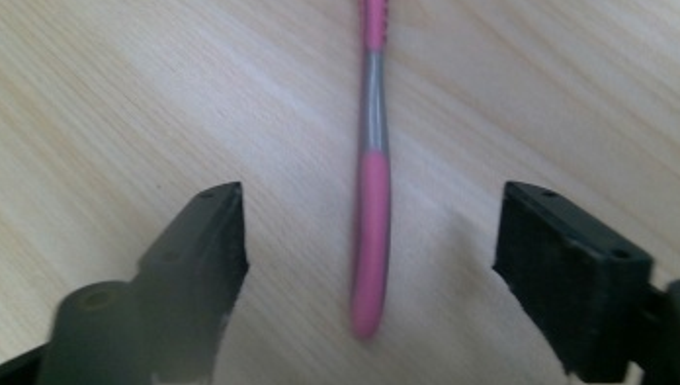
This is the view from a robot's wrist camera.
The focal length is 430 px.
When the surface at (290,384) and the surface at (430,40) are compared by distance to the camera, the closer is the surface at (290,384).
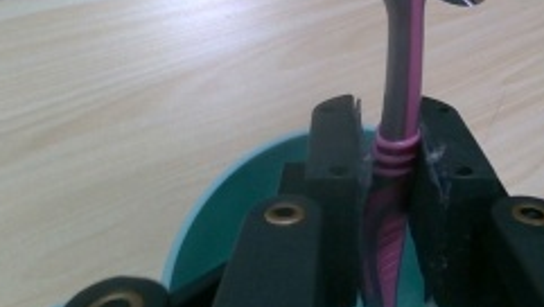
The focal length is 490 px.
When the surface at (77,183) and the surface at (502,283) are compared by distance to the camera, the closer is the surface at (502,283).
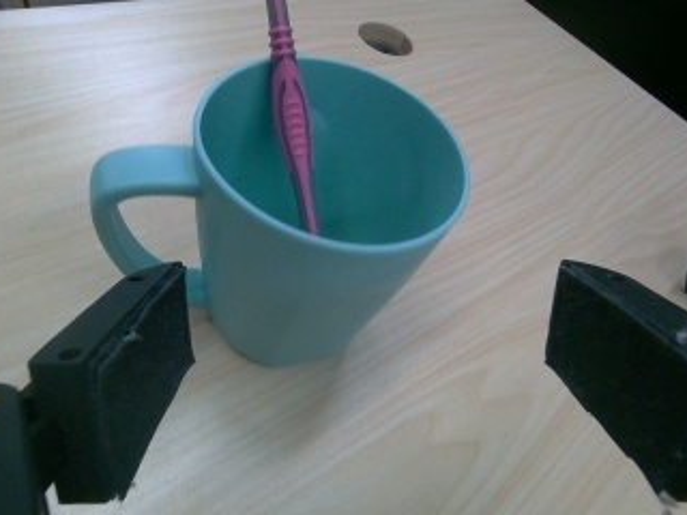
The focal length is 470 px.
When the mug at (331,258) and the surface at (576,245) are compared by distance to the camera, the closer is the mug at (331,258).
